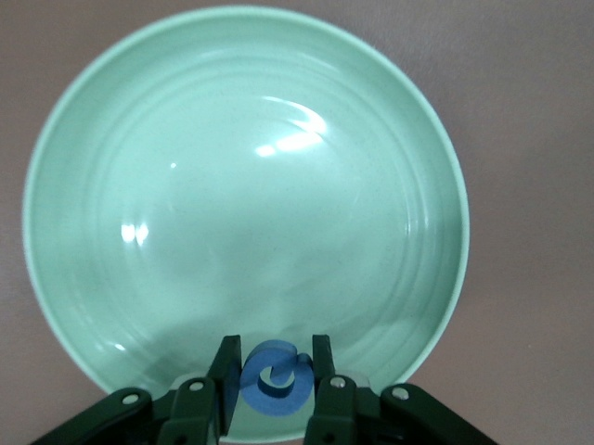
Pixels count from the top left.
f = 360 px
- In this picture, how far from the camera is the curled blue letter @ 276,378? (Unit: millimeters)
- 147 millimeters
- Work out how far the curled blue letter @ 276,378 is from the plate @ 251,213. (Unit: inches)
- 3.0 inches
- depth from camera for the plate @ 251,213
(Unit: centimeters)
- 17.8 centimeters
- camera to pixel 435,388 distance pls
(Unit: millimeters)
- 200 millimeters
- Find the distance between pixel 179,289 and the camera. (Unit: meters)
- 0.183 meters
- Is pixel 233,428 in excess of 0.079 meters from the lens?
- yep
